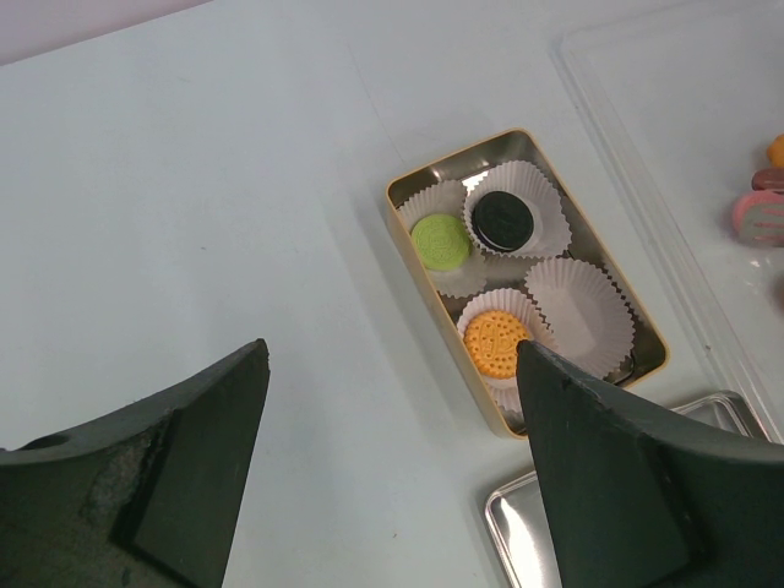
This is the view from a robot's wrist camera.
Suppose someone pokes the tan box at 512,146 so it slides right in the picture; does it go away from the centre or toward the centre of the frame?
(A) away from the centre
(B) toward the centre
A
Tapping the tan box at 512,146 on its right edge sends it which way, away from the centre or toward the centre of the image?
(A) away from the centre
(B) toward the centre
B
